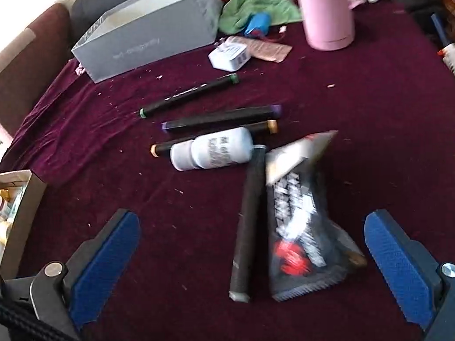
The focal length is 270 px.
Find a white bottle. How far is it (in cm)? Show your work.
Pixel: (215, 150)
Edge pixels: (208, 133), (215, 167)
Span in the image = √((215 - 208)² + (167 - 133)²) = 35 px
Physical span ≈ 3.3 cm
Distance = focal length × physical span / span in the image = 270 × 3.3 / 35 = 25.5 cm
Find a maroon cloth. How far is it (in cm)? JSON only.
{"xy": [413, 150], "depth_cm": 21.3}
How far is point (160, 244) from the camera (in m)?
0.23
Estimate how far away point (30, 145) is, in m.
0.43
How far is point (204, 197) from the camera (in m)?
0.25
